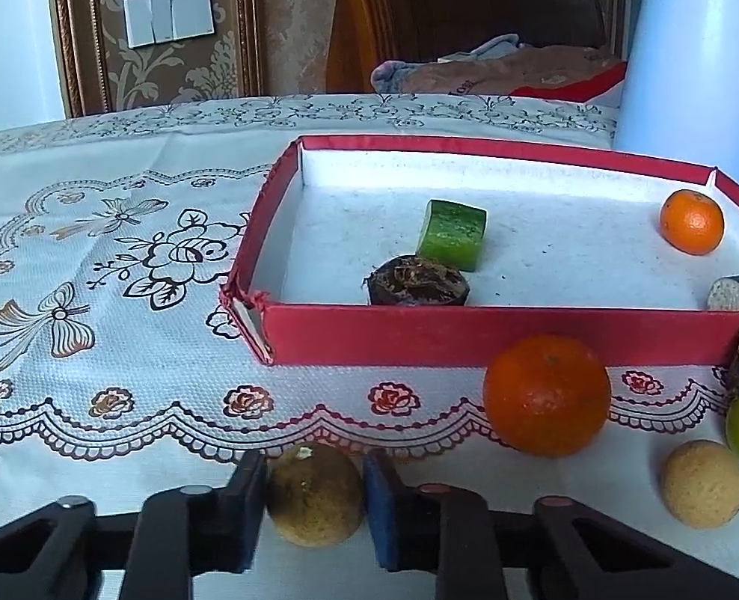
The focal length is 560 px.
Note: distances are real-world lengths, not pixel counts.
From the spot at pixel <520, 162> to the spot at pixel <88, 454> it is 12.3 inches.
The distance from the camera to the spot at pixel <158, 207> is 13.6 inches.
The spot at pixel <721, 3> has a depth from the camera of 13.4 inches.
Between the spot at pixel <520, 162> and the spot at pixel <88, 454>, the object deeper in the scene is the spot at pixel <520, 162>.
